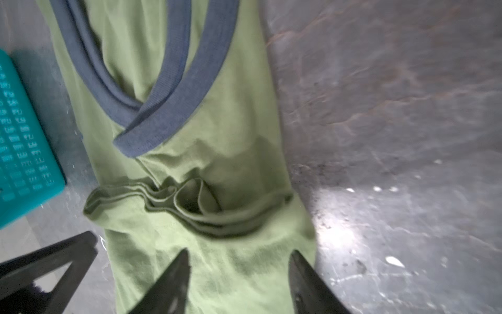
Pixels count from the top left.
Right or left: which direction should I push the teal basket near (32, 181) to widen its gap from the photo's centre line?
left
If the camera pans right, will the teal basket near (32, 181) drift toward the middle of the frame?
no
